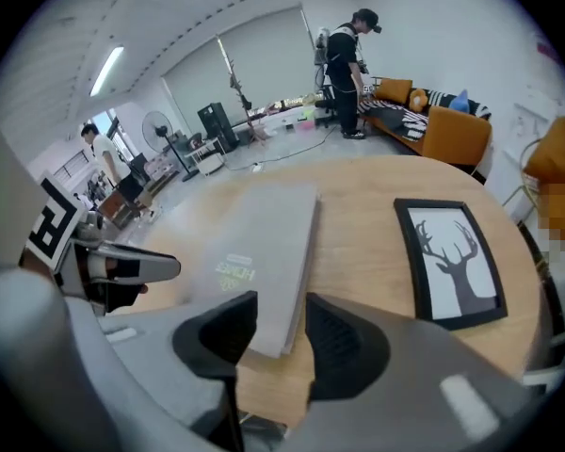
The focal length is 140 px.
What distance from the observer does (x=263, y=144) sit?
2.403 m

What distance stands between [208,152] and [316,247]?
413.6cm

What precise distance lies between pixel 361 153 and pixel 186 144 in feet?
13.002

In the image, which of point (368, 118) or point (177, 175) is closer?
point (368, 118)

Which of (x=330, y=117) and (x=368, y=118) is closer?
(x=368, y=118)

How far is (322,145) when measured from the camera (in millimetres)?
1653

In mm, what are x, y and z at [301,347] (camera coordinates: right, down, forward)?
(22, 142, 135)

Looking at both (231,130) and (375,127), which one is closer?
(375,127)

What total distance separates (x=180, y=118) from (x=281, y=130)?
2896mm

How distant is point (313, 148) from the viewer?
1.666 metres

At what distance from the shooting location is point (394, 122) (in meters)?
0.940

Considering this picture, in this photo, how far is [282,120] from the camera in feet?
8.538

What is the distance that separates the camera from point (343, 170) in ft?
1.070

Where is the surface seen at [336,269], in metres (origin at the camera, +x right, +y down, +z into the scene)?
(0.074, 0.060, 0.185)

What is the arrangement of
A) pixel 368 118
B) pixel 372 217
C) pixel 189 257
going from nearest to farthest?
1. pixel 372 217
2. pixel 189 257
3. pixel 368 118

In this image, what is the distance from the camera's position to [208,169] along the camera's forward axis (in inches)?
85.04

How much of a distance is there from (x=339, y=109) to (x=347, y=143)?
0.461 metres

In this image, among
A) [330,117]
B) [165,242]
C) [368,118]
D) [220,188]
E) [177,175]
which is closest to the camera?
[165,242]

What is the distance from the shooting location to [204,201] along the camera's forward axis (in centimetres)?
43.5

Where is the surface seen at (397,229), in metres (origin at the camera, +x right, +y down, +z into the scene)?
(0.180, 0.005, 0.187)

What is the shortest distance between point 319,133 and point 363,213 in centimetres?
235.8

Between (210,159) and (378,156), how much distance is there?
2528 millimetres

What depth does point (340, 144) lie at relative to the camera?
155.3 centimetres
